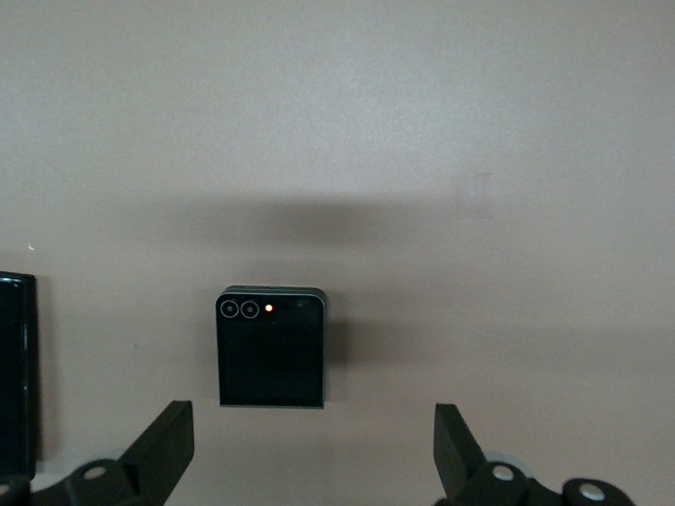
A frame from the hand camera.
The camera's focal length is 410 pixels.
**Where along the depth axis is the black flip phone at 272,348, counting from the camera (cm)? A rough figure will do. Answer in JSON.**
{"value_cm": 27}

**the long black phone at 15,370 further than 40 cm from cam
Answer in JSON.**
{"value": false}

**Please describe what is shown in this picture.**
The picture shows a compact black phone with two camera lenses lying on a plain, light-coloured surface, with a glossy black object partly visible at the left edge and the dark jaws of a gripper at the bottom.

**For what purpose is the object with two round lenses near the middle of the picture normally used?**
It is normally used for making calls, sending messages and taking photographs.

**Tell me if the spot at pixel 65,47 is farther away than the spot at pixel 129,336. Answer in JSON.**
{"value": false}

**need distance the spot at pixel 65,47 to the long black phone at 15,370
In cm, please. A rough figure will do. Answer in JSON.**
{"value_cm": 22}

